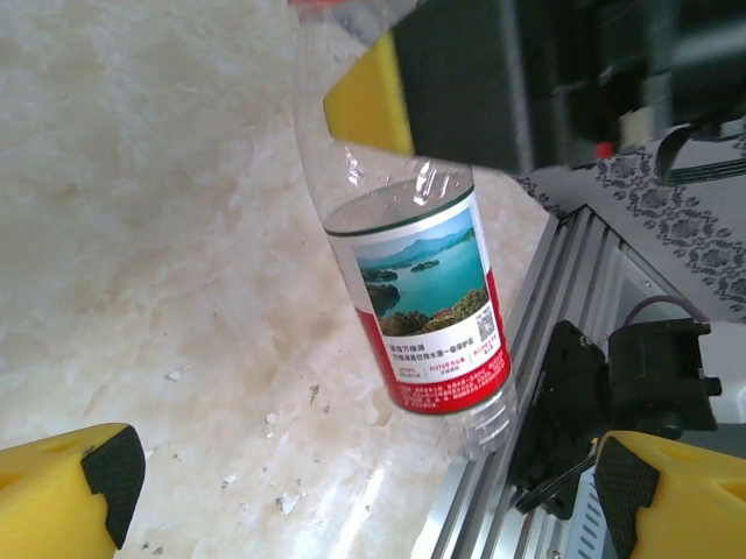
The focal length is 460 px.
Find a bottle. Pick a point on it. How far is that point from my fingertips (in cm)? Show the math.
Where the fingertips would meet: at (369, 450), depth ≈ 9.4 cm
Bottle: at (400, 216), depth ≈ 16.4 cm
Forward = object depth - fingertip depth = 16.4 - 9.4 = 7.0 cm
Right of the fingertips ≈ 1.2 cm
Down from the fingertips ≈ -5.8 cm
Straight-line distance = sqrt(forward^2 + right^2 + down^2) = sqrt(7.0^2 + 1.2^2 + (-5.8)^2) = 9.2 cm
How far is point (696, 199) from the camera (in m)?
0.564
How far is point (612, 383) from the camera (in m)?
0.368
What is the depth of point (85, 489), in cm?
7.7
